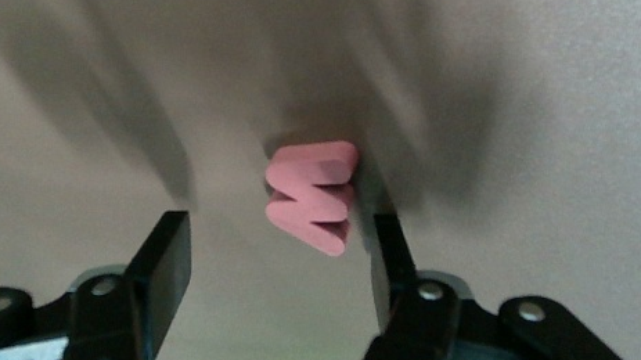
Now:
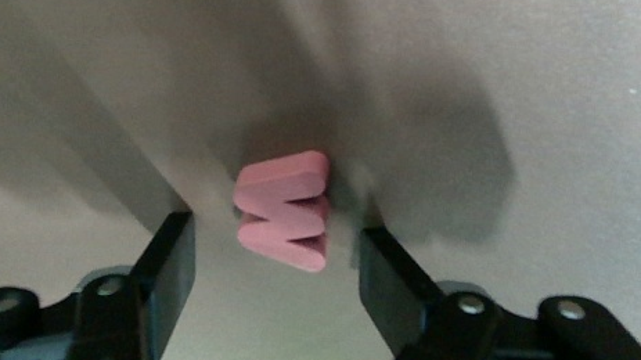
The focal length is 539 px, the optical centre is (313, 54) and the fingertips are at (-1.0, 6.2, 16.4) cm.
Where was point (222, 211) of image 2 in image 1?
[255, 187]
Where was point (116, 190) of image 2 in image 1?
[156, 162]
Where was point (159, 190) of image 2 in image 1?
[196, 165]
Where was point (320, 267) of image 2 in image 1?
[339, 252]
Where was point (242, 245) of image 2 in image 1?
[270, 221]
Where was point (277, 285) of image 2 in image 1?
[298, 266]
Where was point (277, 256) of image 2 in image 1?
[300, 236]
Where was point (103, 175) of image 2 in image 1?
[145, 146]
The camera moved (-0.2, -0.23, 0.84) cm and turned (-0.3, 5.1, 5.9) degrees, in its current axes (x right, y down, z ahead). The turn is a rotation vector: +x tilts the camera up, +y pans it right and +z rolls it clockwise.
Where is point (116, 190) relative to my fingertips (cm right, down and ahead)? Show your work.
Same point in image 1: (156, 162)
Lens distortion: small
Without the rotation = (156, 162) rotated by (0.3, -5.1, -5.9) degrees = (115, 181)
Parallax in y = 181 - 190 = -9 px, too small to triangulate
Depth by eye: about 15.0 cm
Right of the camera = (x - centre x) * depth / focal length = (116 - 313) * 15.0 / 539 = -5.5 cm
Down from the camera = (y - centre y) * depth / focal length = (190 - 54) * 15.0 / 539 = 3.8 cm
From the fingertips = (right, down, depth) - fingertips = (-5.5, 3.8, 15.0) - (-1.0, 6.2, 16.4) = (-4.5, -2.4, -1.4) cm
Is that point where the fingertips would close? no
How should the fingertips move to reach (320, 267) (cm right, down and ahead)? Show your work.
Same point in image 1: (339, 252)
Lens distortion: small
Without the rotation = (339, 252) rotated by (0.3, -5.1, -5.9) degrees = (311, 247)
Parallax in y = 247 - 267 = -20 px
Pixels from centre = 247 - 54 = 193 px
Depth = (focal length * move down - pixels from centre * move ahead) / parallax = (539 * (-0.23) - 193 * 0.84) / (-20) = (-123.97 - 162.12) / (-20) = -286.09 / (-20) = 14.3 cm
Right of the camera = (x - centre x) * depth / focal length = (320 - 313) * 14.3 / 539 = 0.2 cm
Down from the camera = (y - centre y) * depth / focal length = (267 - 54) * 14.3 / 539 = 5.7 cm
From the fingertips = (right, down, depth) - fingertips = (0.2, 5.7, 14.3) - (-1.0, 6.2, 16.4) = (1.2, -0.5, -2.1) cm
Is that point where the fingertips would close? yes
